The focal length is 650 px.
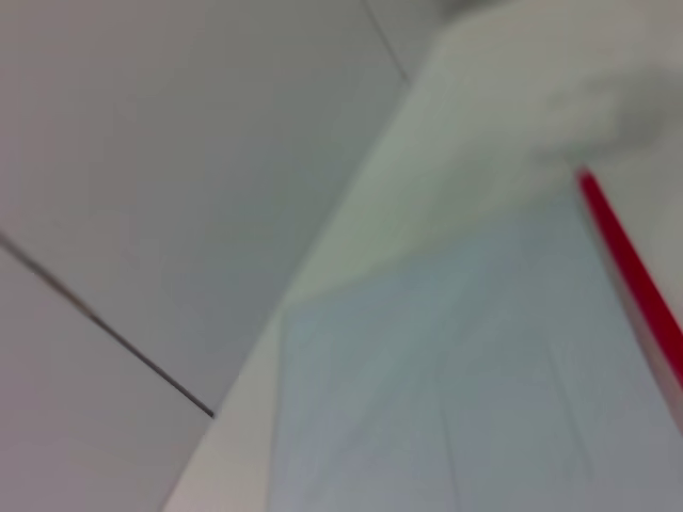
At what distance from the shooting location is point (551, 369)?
1.064 feet

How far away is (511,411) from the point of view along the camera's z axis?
12.59 inches

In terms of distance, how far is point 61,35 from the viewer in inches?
15.30

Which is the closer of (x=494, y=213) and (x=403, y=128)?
(x=494, y=213)

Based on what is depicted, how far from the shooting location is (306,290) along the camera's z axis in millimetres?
506

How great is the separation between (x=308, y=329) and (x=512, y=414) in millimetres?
185

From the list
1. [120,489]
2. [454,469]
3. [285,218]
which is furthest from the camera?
[285,218]

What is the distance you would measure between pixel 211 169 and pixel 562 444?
0.984ft

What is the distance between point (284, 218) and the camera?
20.70 inches

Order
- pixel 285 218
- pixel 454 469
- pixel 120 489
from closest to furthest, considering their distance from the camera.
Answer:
pixel 454 469 → pixel 120 489 → pixel 285 218

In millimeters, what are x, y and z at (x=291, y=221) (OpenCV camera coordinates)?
(-35, -31, 532)

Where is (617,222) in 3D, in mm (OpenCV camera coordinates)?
(160, -21, 371)

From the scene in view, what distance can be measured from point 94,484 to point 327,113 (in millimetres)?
345

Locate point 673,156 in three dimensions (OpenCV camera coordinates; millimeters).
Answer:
(198, -60, 384)

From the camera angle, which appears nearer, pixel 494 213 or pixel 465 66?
pixel 494 213

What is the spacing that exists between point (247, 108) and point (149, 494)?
28.3cm

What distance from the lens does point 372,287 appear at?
1.505 ft

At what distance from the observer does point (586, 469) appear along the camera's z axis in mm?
278

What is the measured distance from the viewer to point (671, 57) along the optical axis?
45.6 cm

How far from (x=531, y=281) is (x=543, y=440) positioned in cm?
10.5

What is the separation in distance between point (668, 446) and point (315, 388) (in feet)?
0.694

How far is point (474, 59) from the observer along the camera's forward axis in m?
0.633
